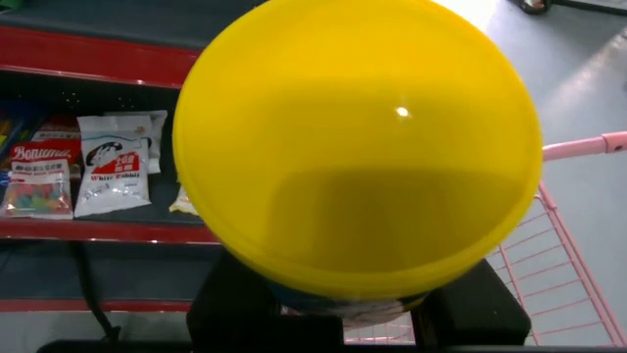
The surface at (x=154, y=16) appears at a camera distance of 33.3 cm.
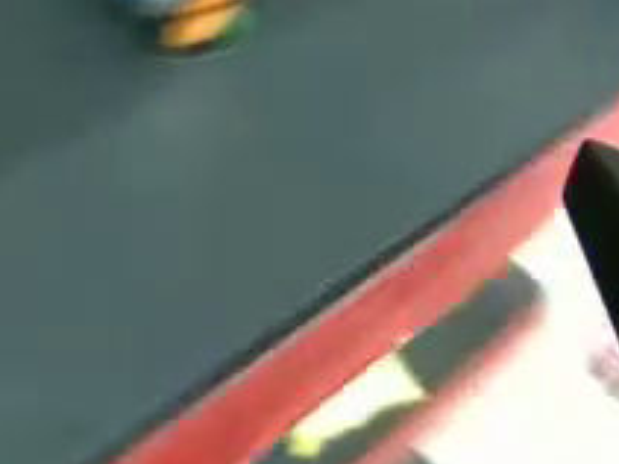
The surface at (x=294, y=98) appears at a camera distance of 47.8 cm.
